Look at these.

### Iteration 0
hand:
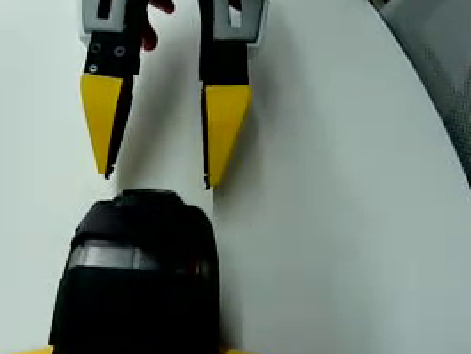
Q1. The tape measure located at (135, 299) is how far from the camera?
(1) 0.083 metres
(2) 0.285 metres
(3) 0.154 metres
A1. 1

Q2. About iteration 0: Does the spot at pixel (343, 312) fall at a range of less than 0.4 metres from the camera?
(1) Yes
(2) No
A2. 1


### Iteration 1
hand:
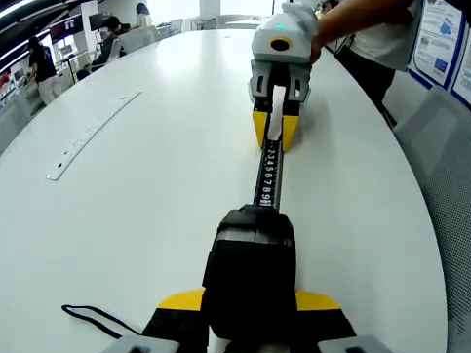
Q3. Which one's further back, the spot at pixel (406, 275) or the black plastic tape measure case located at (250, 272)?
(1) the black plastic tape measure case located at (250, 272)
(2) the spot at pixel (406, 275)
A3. 2

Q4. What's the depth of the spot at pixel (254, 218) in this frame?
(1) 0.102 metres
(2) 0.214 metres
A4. 1

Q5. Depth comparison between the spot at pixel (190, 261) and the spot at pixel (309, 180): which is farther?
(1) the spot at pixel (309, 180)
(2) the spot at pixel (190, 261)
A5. 1

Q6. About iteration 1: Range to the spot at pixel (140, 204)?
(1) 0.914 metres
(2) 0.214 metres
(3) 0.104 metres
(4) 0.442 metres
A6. 2

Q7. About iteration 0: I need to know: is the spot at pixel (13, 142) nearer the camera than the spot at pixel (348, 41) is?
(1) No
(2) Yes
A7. 2

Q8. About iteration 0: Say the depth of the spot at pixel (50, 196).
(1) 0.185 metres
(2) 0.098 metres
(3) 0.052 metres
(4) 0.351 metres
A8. 1

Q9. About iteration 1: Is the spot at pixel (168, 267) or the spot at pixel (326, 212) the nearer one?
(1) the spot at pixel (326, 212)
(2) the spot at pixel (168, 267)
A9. 2

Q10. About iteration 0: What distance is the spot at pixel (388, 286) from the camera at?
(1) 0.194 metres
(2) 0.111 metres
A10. 1

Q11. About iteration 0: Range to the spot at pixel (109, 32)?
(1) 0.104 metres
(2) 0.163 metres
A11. 2

